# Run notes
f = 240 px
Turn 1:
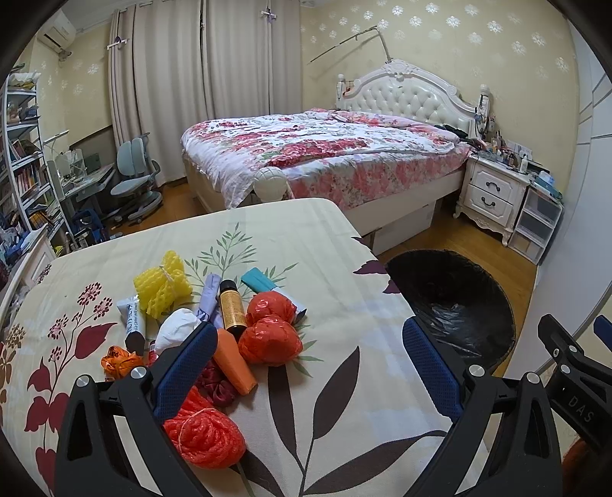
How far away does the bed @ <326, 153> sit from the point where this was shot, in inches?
Roughly 29.8 in

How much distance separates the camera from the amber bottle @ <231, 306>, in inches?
Roughly 8.4 in

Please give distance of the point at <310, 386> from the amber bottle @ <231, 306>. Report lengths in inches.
Roughly 4.1 in

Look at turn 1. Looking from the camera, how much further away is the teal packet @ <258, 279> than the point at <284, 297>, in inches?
Roughly 1.8 in

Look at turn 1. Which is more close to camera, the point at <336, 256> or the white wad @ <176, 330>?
The white wad @ <176, 330>

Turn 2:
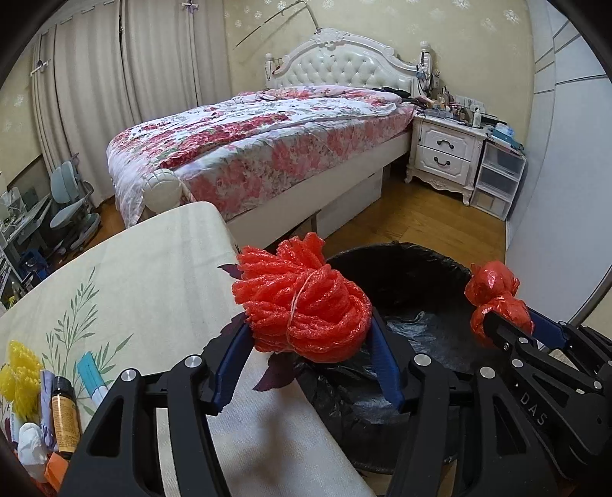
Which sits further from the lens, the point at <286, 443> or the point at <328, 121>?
The point at <328, 121>

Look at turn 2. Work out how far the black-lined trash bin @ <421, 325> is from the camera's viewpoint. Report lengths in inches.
Roughly 12.0 in

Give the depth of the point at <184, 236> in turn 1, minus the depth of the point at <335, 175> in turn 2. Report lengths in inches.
-22.9 in

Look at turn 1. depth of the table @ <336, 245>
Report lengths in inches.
Roughly 12.9 in

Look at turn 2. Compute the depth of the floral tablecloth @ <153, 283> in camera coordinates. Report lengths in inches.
Roughly 7.2 in

